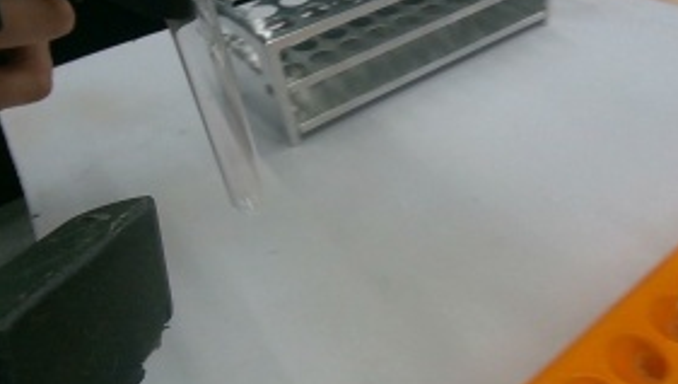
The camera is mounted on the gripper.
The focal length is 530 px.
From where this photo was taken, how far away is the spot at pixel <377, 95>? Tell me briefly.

The spot at pixel <377, 95> is at a depth of 364 mm.

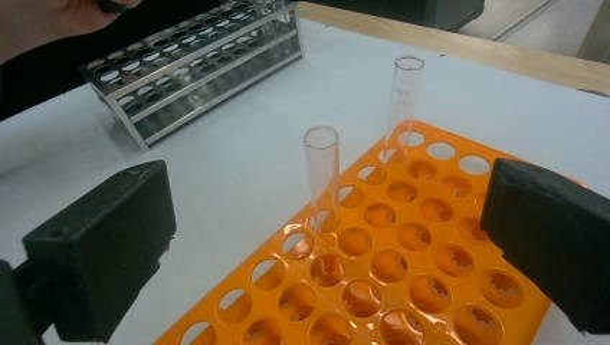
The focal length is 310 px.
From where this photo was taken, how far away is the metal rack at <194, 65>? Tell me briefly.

The metal rack at <194, 65> is at a depth of 355 mm.

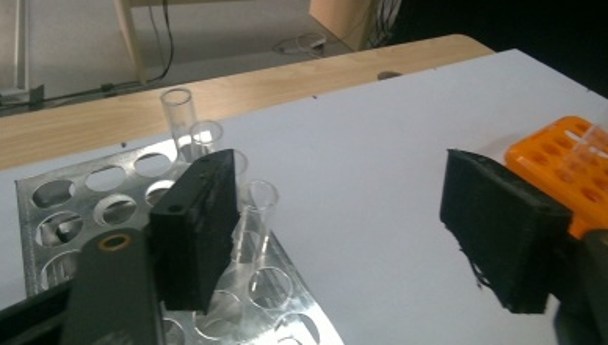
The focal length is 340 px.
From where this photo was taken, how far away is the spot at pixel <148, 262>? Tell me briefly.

The spot at pixel <148, 262> is at a depth of 63 mm.

